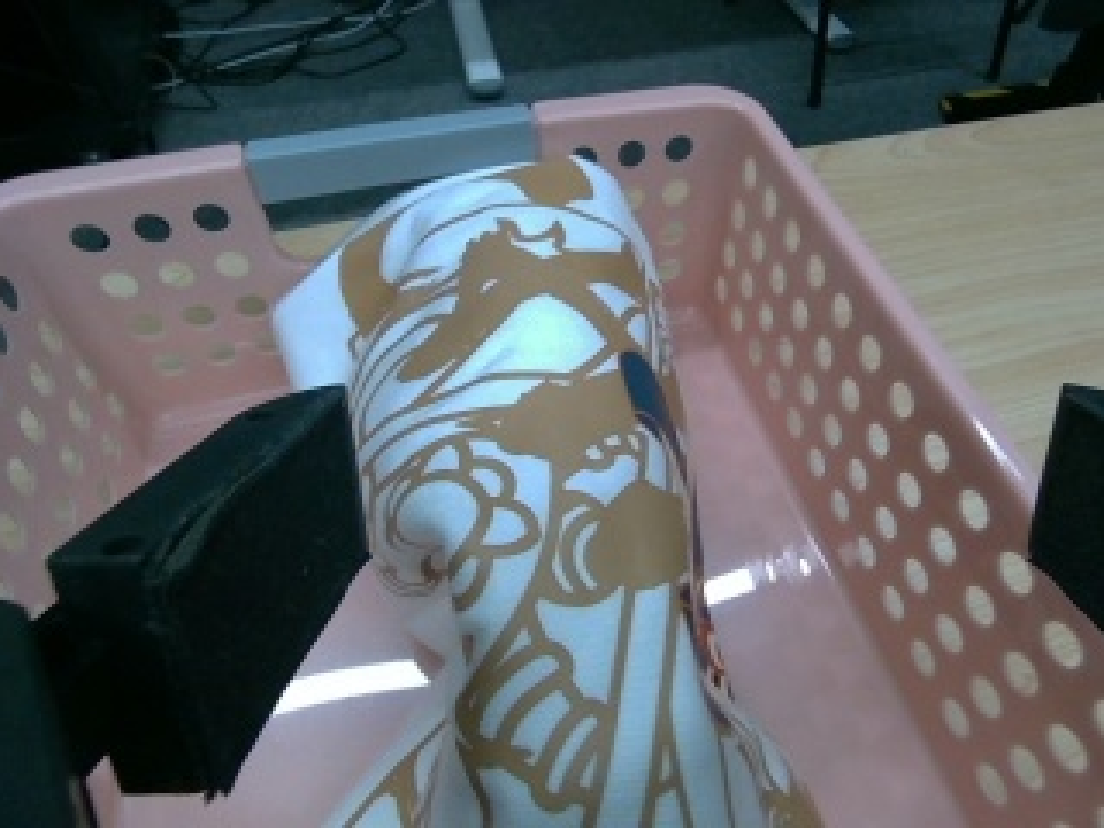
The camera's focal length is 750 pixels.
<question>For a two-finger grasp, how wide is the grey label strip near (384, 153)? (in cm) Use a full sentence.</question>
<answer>The true width of the grey label strip near (384, 153) is 1.8 cm.</answer>
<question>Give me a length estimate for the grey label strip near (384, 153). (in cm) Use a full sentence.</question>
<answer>The true length of the grey label strip near (384, 153), not its pixel size, is 7.6 cm.</answer>
